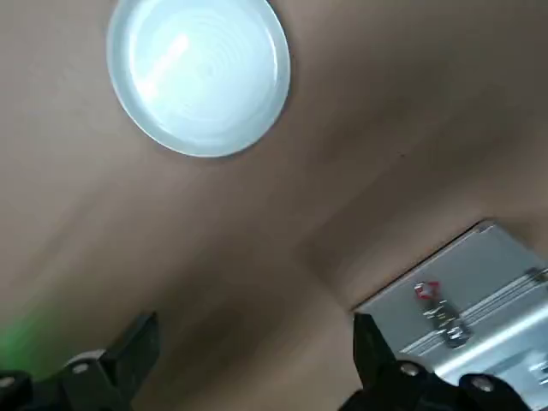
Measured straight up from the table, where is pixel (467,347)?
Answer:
Its height is 14.3 centimetres.
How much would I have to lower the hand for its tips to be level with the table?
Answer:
The tips are 27.4 centimetres up.
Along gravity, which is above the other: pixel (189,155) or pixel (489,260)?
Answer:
It's pixel (489,260).
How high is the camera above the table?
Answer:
It's 39.0 centimetres up.
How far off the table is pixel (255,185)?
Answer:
It's 0.0 centimetres up.
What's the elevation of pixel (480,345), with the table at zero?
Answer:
It's 14.6 centimetres up.
